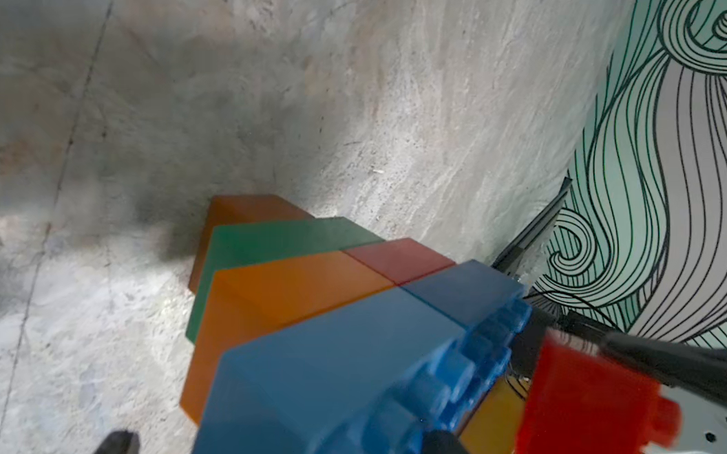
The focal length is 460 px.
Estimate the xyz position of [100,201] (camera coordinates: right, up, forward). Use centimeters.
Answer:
(-6.5, 0.6, 10.4)

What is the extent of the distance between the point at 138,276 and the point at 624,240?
74.9 cm

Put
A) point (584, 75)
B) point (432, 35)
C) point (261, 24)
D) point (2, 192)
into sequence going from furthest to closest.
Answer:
point (584, 75) > point (432, 35) > point (261, 24) > point (2, 192)

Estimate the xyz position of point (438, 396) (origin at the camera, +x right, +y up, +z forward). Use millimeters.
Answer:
(12, -29, 92)

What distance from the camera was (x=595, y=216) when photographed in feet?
2.455

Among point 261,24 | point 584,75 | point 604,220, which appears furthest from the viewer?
point 604,220

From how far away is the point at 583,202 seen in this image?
748mm

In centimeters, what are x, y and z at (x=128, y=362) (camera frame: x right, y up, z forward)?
(-7.2, -3.9, 13.5)

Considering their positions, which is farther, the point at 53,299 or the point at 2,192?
the point at 53,299

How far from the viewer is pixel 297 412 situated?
68mm

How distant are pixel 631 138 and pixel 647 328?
10.34 inches

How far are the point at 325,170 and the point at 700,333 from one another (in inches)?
29.08

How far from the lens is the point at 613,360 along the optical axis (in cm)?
12.3

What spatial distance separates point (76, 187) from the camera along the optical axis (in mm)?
97

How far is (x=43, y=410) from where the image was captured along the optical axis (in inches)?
4.51

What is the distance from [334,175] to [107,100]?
0.349 feet

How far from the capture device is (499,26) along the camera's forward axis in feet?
0.903

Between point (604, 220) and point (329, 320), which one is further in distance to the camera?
point (604, 220)

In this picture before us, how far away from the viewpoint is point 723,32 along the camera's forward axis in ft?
2.017

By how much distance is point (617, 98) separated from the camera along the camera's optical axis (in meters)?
0.682

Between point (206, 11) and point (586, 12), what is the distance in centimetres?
41.2

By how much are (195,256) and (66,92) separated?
0.215ft

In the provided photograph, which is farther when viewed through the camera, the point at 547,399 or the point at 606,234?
the point at 606,234
